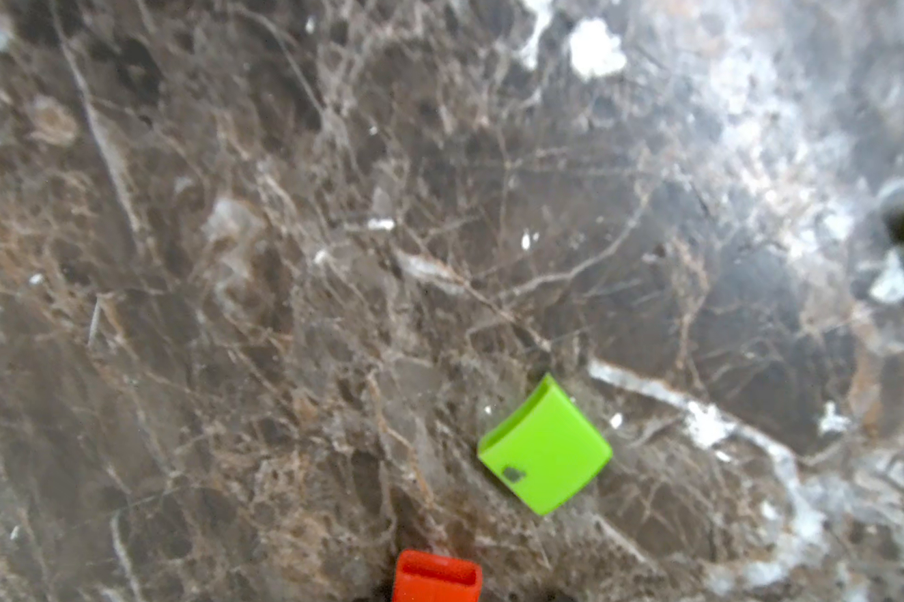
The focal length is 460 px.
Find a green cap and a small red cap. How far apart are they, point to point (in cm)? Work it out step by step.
Green cap: at (543, 450), depth: about 8.1 cm
Small red cap: at (438, 584), depth: about 9.1 cm
Gap across the image: about 3.3 cm
Depth gap = 9.1 - 8.1 = 1.0 cm
Total distance = sqrt(gap across the image^2 + depth gap^2) = sqrt(3.3^2 + 1.0^2) = 3.4 cm
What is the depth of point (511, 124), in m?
0.078
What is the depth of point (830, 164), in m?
0.076
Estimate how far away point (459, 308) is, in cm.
8.5
